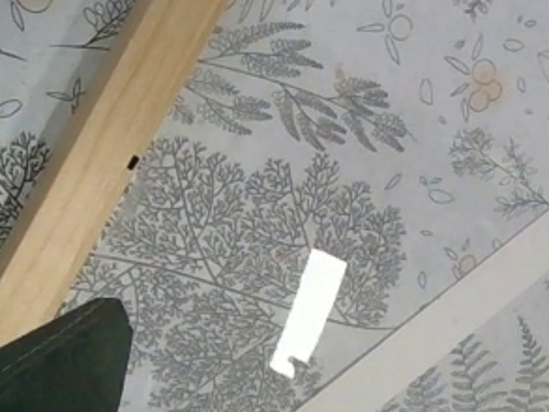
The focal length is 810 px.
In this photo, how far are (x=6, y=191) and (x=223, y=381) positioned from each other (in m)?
0.10

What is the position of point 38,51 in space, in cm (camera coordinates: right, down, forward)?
(-6.0, -4.0, 21.7)

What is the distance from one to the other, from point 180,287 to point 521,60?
0.14 m

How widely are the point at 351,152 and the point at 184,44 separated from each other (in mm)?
66

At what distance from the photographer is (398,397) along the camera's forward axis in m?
0.30

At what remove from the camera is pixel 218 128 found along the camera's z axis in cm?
24.1

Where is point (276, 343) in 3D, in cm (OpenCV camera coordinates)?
(0.2, 4.7, 27.5)

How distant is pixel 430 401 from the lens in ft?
1.02

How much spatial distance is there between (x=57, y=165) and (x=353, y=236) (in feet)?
0.32

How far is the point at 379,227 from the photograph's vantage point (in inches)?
10.77

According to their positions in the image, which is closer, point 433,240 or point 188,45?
point 188,45

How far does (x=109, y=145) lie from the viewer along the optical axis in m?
0.23

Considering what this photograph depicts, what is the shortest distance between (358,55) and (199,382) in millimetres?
118

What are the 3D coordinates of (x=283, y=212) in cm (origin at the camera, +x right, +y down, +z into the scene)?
(0.4, 0.2, 25.9)

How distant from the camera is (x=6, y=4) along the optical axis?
211 mm

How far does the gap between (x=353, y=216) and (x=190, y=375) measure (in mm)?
74

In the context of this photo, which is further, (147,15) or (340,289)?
(340,289)

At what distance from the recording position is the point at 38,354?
115mm

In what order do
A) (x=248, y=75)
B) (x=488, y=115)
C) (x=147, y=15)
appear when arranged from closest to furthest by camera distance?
1. (x=147, y=15)
2. (x=248, y=75)
3. (x=488, y=115)

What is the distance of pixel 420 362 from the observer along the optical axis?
0.30 metres

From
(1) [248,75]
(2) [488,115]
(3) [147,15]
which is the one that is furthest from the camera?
(2) [488,115]

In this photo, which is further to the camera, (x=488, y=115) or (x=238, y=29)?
(x=488, y=115)

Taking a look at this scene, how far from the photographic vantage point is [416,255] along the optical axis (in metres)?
0.28
